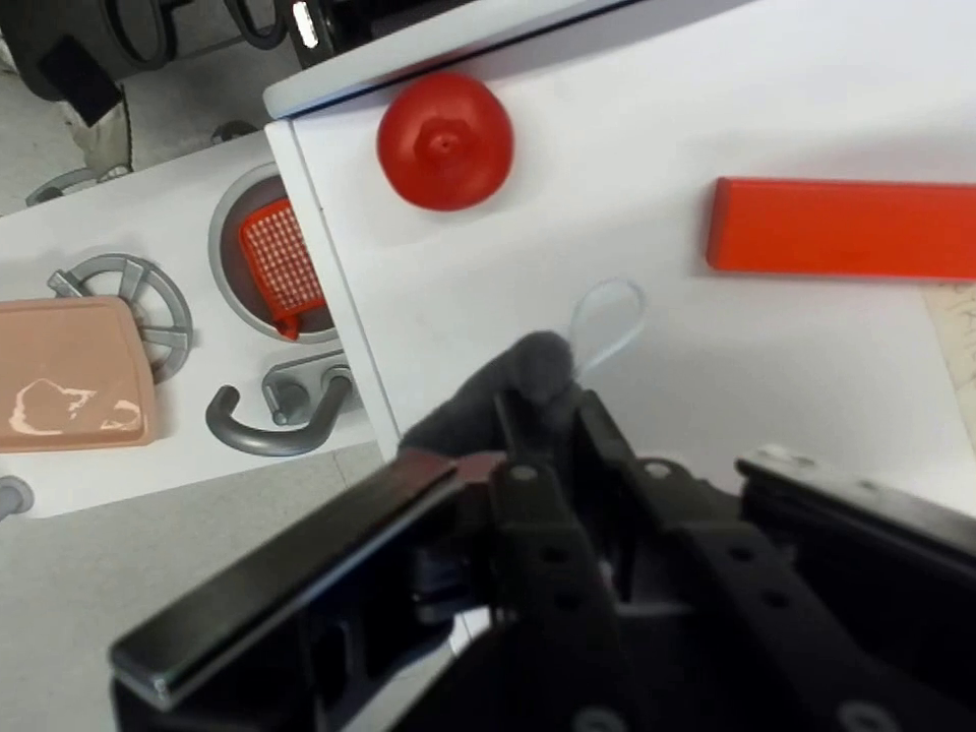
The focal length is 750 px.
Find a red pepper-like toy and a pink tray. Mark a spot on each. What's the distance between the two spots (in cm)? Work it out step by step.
Red pepper-like toy: at (444, 143), depth ≈ 20.8 cm
Pink tray: at (33, 377), depth ≈ 69.7 cm
Gap in the image plane ≈ 37.7 cm
Depth gap = 69.7 − 20.8 = 48.9 cm
Total distance = √(gap in the image plane² + depth gap²) = √(37.7² + 48.9²) = 61.7 cm
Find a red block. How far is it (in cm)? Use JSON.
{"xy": [876, 229], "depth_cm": 23.0}
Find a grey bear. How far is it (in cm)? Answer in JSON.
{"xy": [475, 412], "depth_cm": 16.8}
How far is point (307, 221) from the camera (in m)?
0.265
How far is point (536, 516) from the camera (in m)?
0.110
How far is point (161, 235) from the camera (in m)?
0.661
